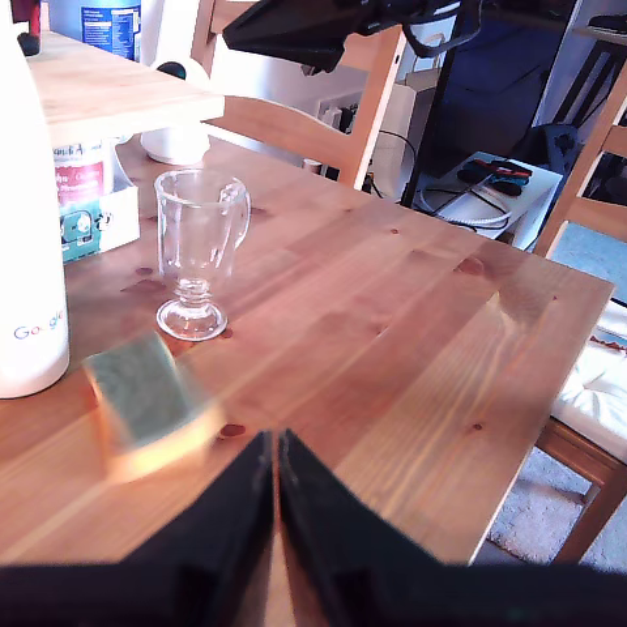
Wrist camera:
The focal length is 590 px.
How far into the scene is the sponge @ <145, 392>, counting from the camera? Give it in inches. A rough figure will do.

Maybe 14 in.

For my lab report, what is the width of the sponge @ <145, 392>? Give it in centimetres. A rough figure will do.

Best guess: 7 cm.

